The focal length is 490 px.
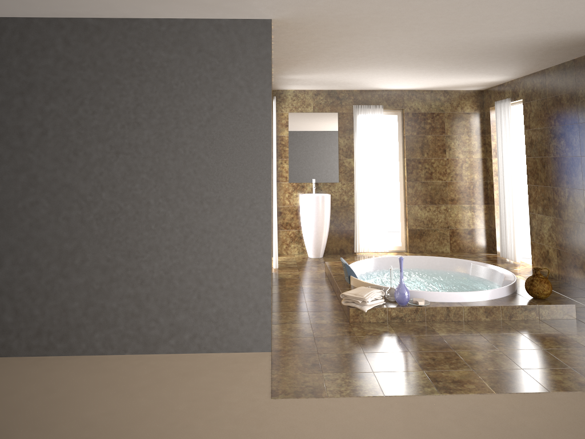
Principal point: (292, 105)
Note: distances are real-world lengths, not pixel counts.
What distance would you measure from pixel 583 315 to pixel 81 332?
4240mm

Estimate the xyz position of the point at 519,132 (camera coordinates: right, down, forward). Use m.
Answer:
(3.40, 0.40, 7.40)

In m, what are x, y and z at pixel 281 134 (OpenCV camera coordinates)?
(-0.17, 0.44, 7.61)

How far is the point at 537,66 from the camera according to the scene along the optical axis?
19.3 ft

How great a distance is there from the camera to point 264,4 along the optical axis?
3529 mm

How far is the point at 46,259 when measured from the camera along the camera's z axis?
143 inches

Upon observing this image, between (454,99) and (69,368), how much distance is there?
6.31 m

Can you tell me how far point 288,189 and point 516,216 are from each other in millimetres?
3218

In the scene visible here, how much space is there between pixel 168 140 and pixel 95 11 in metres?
1.11

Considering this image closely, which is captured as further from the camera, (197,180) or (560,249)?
(560,249)

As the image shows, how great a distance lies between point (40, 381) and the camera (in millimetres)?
3140

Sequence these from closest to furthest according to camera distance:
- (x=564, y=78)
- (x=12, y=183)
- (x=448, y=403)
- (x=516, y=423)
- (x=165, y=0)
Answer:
(x=516, y=423) → (x=448, y=403) → (x=165, y=0) → (x=12, y=183) → (x=564, y=78)

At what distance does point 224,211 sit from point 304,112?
13.3ft

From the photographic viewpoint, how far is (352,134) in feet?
25.1

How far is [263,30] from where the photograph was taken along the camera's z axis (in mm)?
3882

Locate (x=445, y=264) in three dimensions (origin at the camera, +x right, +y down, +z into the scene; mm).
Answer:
(1860, 1928, 5987)

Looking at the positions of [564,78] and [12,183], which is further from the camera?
[564,78]

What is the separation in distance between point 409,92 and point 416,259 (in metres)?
2.69

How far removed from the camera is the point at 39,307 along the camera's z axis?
11.8 ft

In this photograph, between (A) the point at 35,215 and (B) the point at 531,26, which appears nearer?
(A) the point at 35,215

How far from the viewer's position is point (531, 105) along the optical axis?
6.36 meters

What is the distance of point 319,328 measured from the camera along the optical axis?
4.12m

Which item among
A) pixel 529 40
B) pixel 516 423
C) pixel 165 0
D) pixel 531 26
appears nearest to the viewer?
pixel 516 423
